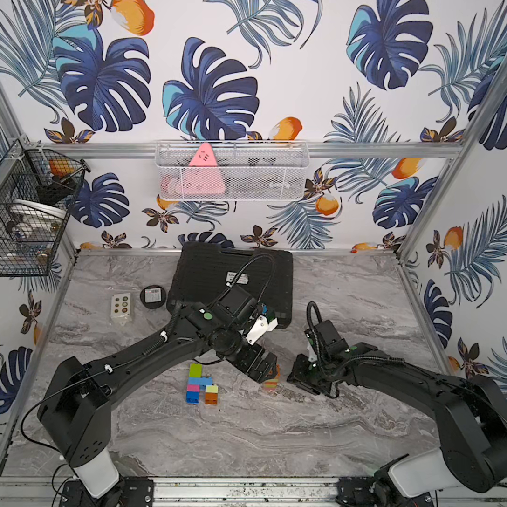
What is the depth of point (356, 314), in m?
1.081
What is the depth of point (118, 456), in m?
0.821
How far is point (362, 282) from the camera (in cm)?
116.6
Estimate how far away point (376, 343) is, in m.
1.015
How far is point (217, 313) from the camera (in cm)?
64.4
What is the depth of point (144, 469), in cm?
80.4
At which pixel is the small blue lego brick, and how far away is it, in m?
(192, 397), 0.893 m
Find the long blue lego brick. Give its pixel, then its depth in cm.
(199, 379), 91.9 cm
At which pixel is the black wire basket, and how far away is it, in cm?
(15, 227), 85.2 cm
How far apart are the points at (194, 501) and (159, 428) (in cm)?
18.2
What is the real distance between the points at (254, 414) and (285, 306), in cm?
30.8
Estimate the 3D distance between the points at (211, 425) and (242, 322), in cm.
34.6
